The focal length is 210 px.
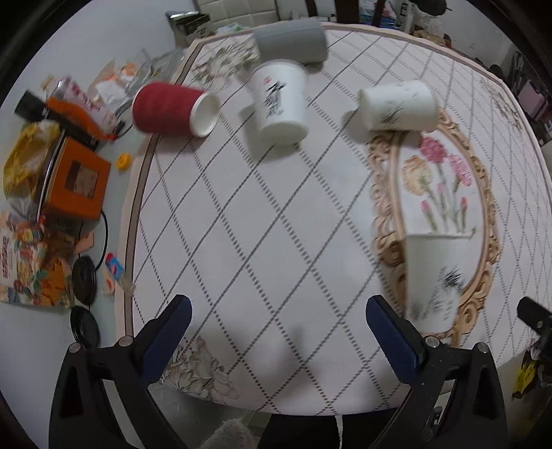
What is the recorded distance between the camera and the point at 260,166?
24.3 cm

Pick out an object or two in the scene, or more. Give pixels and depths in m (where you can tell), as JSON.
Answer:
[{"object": "white printed cup", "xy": [281, 104], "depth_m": 0.191}, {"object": "patterned tablecloth", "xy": [276, 214], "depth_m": 0.230}, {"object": "grey cup", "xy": [292, 40]}, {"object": "red cup", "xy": [173, 109], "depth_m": 0.208}]

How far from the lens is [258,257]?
224 millimetres

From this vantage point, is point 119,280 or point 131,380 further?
point 119,280

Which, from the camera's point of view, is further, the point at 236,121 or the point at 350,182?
the point at 236,121

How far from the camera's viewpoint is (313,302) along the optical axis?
8.16 inches

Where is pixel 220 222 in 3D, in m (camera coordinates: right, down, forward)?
(-0.065, -0.014, 0.238)

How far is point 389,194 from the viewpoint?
215 millimetres

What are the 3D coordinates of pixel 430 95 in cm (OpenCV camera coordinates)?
(17.7, -16.1, 15.7)

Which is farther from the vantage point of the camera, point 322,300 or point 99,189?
point 99,189

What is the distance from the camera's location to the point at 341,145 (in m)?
0.23

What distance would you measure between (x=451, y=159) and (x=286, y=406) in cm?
38.4

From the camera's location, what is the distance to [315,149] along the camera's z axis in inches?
9.34

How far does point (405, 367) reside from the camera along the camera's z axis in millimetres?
62

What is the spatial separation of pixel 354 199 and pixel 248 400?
0.27 m

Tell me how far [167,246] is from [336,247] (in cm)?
20.2

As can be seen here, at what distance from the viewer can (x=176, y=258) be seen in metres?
0.24

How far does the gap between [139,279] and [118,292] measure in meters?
0.06
